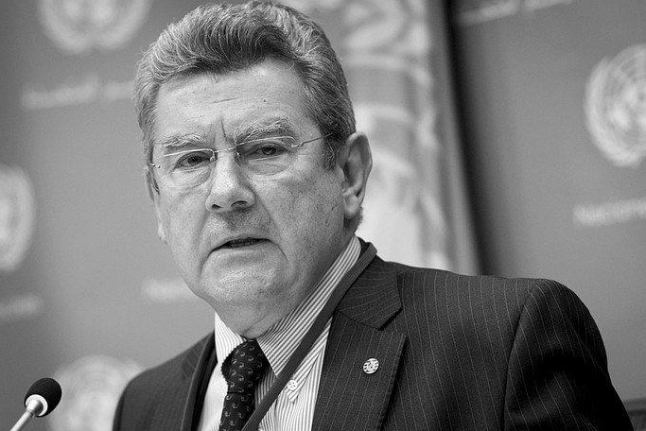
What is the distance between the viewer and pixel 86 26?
9.95m

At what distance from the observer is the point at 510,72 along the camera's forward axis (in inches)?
330

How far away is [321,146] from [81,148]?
505cm

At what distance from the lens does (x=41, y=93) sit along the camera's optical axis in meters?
9.90

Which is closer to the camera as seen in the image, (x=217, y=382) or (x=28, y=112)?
(x=217, y=382)

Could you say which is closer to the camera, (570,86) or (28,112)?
(570,86)

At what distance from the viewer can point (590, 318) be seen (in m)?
4.41

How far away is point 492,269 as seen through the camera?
27.3 ft

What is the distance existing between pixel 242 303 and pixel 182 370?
3.64 feet

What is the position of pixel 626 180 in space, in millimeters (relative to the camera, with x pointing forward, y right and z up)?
(7663, 1337, 156)

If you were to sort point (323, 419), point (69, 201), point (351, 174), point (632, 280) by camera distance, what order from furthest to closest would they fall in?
point (69, 201) → point (632, 280) → point (351, 174) → point (323, 419)

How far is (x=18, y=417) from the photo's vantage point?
9267 mm

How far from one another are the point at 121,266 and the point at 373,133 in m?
1.80

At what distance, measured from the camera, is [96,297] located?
9.48 meters

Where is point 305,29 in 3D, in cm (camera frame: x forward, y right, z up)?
(512, -5, 55)

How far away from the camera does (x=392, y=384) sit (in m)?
4.29

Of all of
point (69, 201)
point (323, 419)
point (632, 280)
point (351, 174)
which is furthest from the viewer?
point (69, 201)

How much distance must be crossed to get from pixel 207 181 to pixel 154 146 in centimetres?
47

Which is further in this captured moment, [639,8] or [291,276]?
[639,8]

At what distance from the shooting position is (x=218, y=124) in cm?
471

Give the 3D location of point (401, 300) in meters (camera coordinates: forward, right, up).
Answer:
(4.77, 0.21, -0.23)

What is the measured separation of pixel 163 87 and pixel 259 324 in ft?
2.51

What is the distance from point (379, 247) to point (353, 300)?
11.2ft
